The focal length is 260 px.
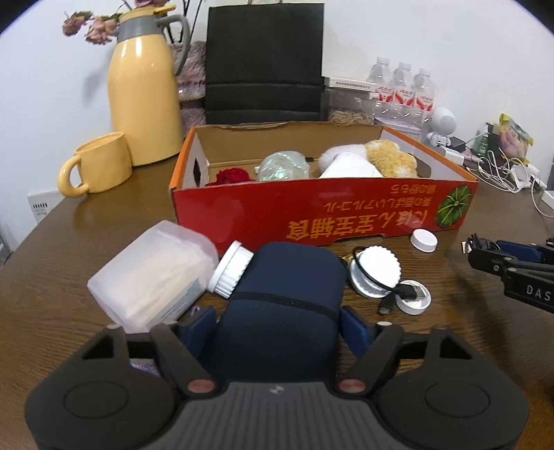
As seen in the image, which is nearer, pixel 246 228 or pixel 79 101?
pixel 246 228

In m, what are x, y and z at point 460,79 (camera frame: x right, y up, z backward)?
(0.527, 0.493, -0.475)

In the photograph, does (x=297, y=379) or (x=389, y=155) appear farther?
(x=389, y=155)

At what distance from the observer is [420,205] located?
227 mm

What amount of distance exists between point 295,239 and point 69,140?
0.906 metres

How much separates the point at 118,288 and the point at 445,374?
0.565 feet

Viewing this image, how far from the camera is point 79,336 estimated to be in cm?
14.7

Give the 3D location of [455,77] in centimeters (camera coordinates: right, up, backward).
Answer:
(50.6, 49.3, -47.6)

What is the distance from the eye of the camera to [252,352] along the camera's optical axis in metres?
0.118

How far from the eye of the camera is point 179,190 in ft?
0.550

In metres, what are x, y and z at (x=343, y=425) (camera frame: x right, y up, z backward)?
(0.014, -0.038, -0.045)

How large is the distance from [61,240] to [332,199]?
322 millimetres

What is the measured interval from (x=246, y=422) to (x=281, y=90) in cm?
56.6

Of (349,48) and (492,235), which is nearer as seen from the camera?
(492,235)

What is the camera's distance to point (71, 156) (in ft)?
2.111

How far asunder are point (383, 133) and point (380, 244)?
0.268 metres

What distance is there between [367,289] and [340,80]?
16.72 inches

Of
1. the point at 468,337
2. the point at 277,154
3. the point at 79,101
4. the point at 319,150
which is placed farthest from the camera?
the point at 79,101

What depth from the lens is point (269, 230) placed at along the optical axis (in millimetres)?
208

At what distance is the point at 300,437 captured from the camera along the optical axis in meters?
0.042

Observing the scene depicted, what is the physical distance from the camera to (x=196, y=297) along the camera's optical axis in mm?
172

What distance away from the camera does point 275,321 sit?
132mm

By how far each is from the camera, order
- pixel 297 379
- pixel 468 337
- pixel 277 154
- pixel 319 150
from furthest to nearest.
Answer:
pixel 319 150 → pixel 277 154 → pixel 468 337 → pixel 297 379
